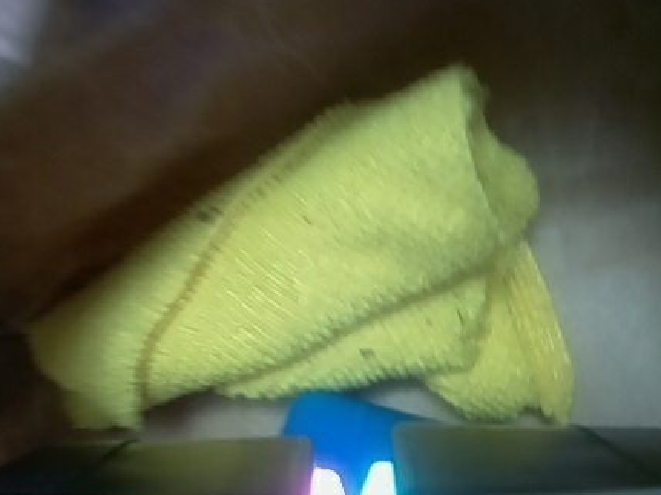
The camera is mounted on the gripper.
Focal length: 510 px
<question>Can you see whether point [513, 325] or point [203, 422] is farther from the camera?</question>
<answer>Point [203, 422] is the more distant one.</answer>
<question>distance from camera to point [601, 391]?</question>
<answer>Around 4.4 inches.</answer>
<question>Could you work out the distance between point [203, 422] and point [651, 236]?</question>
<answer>Around 4.8 inches, point to point.</answer>
